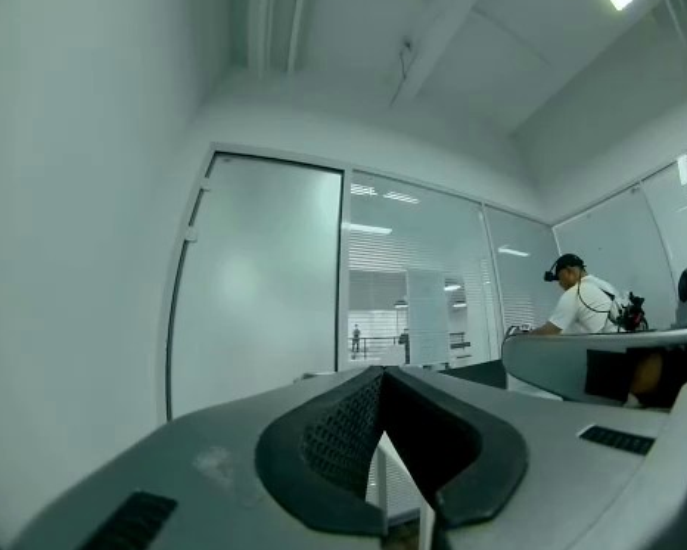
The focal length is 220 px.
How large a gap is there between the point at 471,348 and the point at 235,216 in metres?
1.77

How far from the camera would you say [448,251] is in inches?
59.81

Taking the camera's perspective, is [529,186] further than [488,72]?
Yes

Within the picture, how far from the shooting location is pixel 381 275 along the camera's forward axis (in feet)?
4.47

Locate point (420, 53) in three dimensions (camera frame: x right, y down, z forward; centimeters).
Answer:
(59.9, -191.6, 132.2)

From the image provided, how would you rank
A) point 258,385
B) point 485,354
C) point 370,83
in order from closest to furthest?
point 258,385 → point 485,354 → point 370,83

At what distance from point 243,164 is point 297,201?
455mm

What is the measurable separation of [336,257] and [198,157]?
114.6 cm

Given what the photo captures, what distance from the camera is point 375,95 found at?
175.6cm

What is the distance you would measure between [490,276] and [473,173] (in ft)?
3.44

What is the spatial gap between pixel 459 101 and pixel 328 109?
5.241 feet

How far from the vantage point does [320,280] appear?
4.207 feet

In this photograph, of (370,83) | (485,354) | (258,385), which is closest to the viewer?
(258,385)

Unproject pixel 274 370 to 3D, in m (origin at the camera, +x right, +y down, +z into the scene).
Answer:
(-0.365, 0.502, 1.131)

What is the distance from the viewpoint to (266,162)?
137.0 cm

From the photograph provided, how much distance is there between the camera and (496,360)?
4.507 ft

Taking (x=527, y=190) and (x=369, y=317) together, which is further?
(x=527, y=190)

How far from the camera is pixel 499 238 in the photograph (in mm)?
1678

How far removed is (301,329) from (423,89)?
2.59m

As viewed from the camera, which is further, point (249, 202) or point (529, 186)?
point (529, 186)

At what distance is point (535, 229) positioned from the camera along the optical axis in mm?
1868

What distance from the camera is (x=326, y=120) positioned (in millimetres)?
1548

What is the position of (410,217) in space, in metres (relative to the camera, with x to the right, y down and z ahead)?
(0.476, -0.413, 1.509)
